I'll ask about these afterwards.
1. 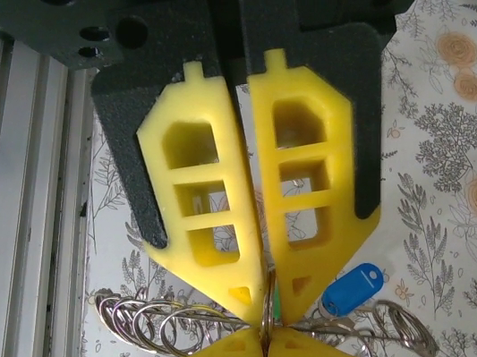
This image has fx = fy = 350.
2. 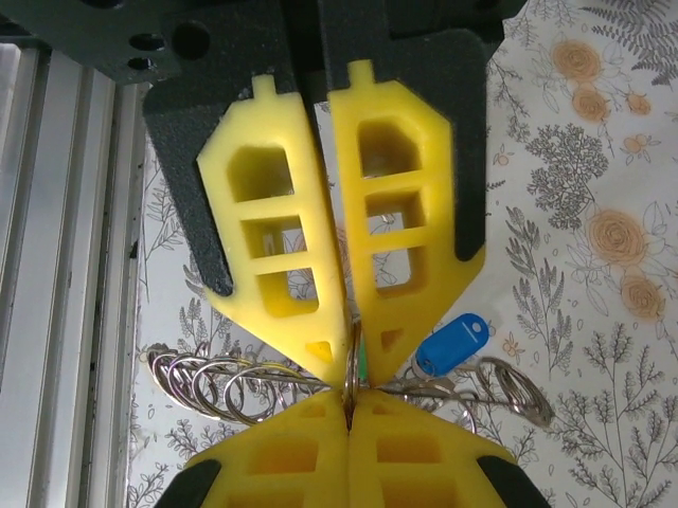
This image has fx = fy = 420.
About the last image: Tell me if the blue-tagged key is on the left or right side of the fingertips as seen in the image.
Right.

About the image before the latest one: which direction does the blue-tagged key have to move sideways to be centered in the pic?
Left.

